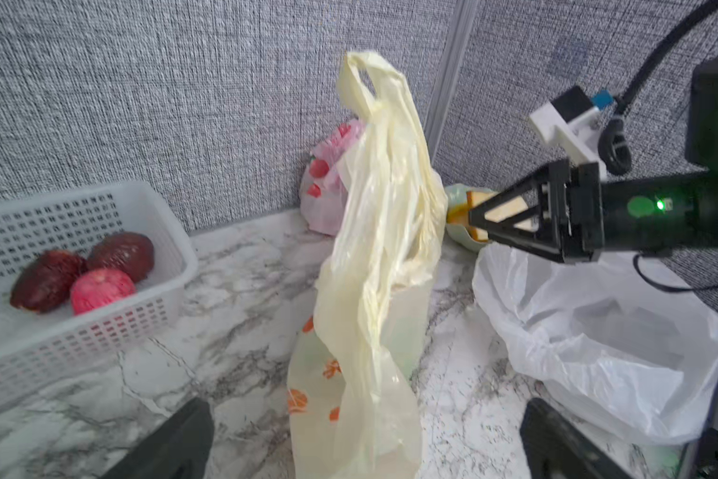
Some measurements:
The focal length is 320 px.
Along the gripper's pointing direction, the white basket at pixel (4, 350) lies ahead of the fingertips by 151mm.
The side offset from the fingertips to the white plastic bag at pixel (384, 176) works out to 14mm to the right.
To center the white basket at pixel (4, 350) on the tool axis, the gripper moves 325mm to the left and 133mm down.
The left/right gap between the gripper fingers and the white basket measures 325mm to the left.
